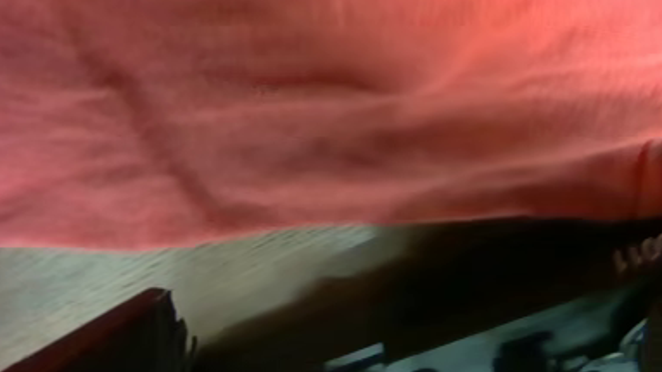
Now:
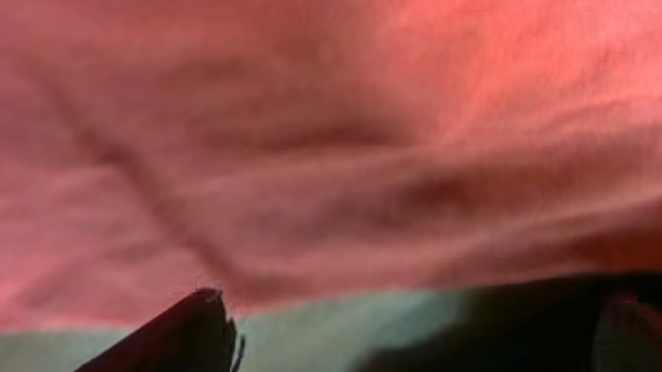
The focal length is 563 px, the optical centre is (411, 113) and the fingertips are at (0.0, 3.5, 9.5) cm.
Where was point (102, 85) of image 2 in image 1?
[116, 12]
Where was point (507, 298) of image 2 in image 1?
[448, 235]
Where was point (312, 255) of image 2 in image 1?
[285, 188]
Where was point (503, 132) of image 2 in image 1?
[477, 89]
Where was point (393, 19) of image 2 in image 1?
out of view
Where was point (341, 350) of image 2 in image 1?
[288, 278]
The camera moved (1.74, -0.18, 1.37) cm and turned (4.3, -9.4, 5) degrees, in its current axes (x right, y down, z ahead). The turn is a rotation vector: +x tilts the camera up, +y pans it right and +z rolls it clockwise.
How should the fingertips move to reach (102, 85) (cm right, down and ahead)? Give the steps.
Same point in image 1: (116, 12)
Lens distortion: small
Without the rotation = (116, 12) rotated by (-4.3, 9.4, -5) degrees = (222, 81)
Parallax in x = 222 - 102 = 120 px
Pixels from centre = 222 - 411 = -189 px
Depth = (focal length · move right - pixels from centre · move ahead) / parallax = (563 · 1.74 - (-189) · 1.37) / 120 = (979.62 - (-258.93)) / 120 = 1238.55 / 120 = 10.3 cm
Right of the camera = (x - centre x) · depth / focal length = (102 - 411) · 10.3 / 563 = -5.7 cm
Down from the camera = (y - centre y) · depth / focal length = (85 - 113) · 10.3 / 563 = -0.5 cm
Offset = (right, down, depth) - fingertips = (-5.7, -0.5, 10.3) - (0.0, 3.5, 9.5) = (-5.7, -4.0, 0.8) cm
Would closing now pinch that exact spot? no
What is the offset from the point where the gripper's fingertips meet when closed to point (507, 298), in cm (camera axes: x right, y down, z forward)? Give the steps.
Same point in image 1: (448, 235)
Lens distortion: small
Without the rotation = (448, 235) rotated by (-4.3, 9.4, -5) degrees = (557, 276)
Parallax in x = 557 - 507 = 50 px
Pixels from centre = 557 - 411 = 146 px
Depth = (focal length · move right - pixels from centre · move ahead) / parallax = (563 · 1.74 - 146 · 1.37) / 50 = (979.62 - 200.02) / 50 = 779.6 / 50 = 15.6 cm
Right of the camera = (x - centre x) · depth / focal length = (507 - 411) · 15.6 / 563 = 2.7 cm
Down from the camera = (y - centre y) · depth / focal length = (298 - 113) · 15.6 / 563 = 5.1 cm
Offset = (right, down, depth) - fingertips = (2.7, 5.1, 15.6) - (0.0, 3.5, 9.5) = (2.7, 1.6, 6.1) cm
Would closing now pinch that exact spot? no
